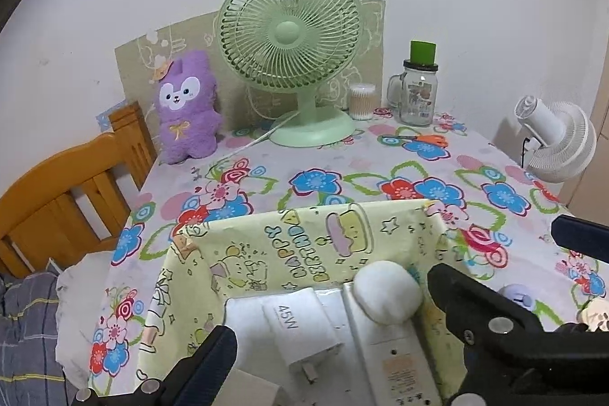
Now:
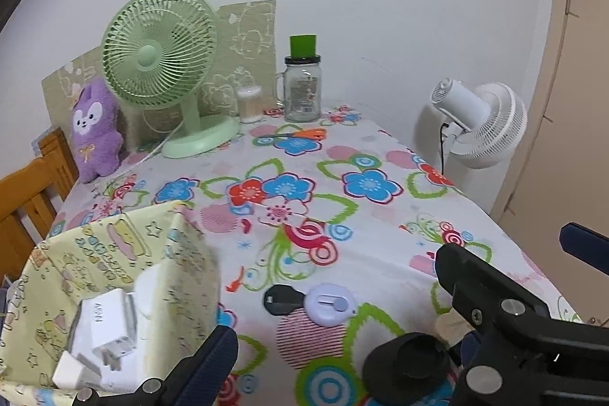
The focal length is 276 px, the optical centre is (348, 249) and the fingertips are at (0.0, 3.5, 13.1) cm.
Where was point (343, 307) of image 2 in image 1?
[529, 303]
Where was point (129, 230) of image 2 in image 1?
[358, 224]
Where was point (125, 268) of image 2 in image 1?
[327, 264]
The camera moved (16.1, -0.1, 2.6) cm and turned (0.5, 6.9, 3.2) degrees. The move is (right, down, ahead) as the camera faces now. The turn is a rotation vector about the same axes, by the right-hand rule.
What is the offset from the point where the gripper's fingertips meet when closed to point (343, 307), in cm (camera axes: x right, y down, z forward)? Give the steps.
Match in image 1: (529, 303)
Lens distortion: too large to triangulate
Estimated depth: about 22.5 cm
Right of the camera = (x - centre x) * depth / focal length = (343 - 348) * 22.5 / 276 = -0.4 cm
Down from the camera = (y - centre y) * depth / focal length = (307 - 249) * 22.5 / 276 = 4.7 cm
From the fingertips = (right, down, depth) - fingertips = (-0.4, 4.7, 22.5) - (0.0, 3.5, 13.1) = (-0.4, 1.2, 9.4) cm
Is that point where the fingertips would close? no
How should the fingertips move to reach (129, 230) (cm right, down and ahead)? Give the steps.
Match in image 1: (358, 224)
Lens distortion: too large to triangulate
Estimated depth: about 17.3 cm
Right of the camera: about -17.9 cm
Down from the camera: about -1.6 cm
From the fingertips = (right, down, depth) - fingertips = (-17.9, -1.6, 17.3) - (0.0, 3.5, 13.1) = (-17.9, -5.1, 4.2) cm
Is that point where the fingertips would close? no
